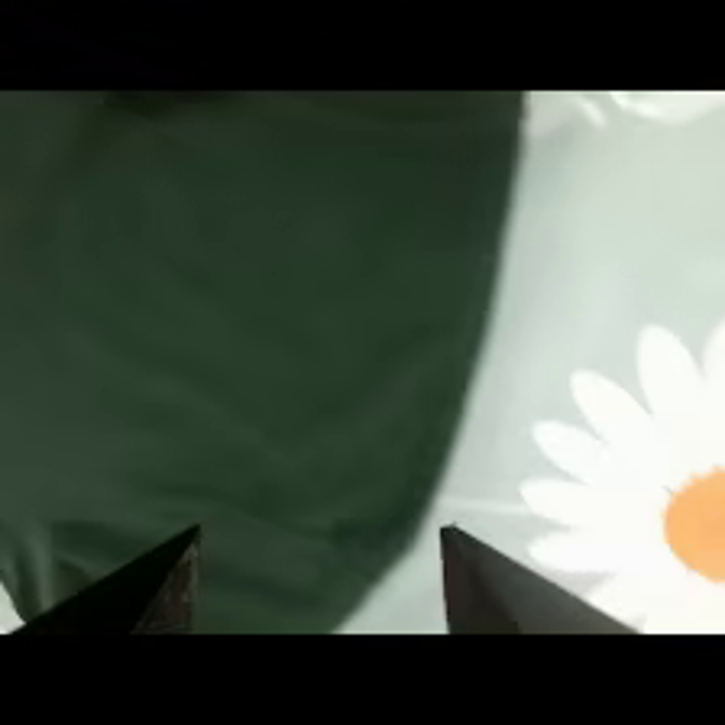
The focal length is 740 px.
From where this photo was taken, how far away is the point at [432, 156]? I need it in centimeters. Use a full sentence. Along the camera's viewing axis, the point at [432, 156] is 21.4 centimeters out.
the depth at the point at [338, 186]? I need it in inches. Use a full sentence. In this image, the depth of the point at [338, 186] is roughly 9.0 inches.
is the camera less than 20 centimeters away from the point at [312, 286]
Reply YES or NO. NO
